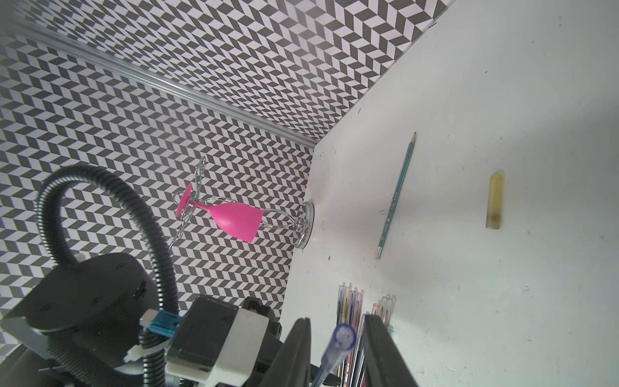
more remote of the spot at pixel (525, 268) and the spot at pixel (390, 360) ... The spot at pixel (525, 268)
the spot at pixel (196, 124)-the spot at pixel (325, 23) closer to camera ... The spot at pixel (325, 23)
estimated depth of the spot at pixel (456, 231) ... 22 cm
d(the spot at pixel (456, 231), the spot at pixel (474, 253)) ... 3 cm
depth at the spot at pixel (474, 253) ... 20 cm
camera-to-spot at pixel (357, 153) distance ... 46 cm
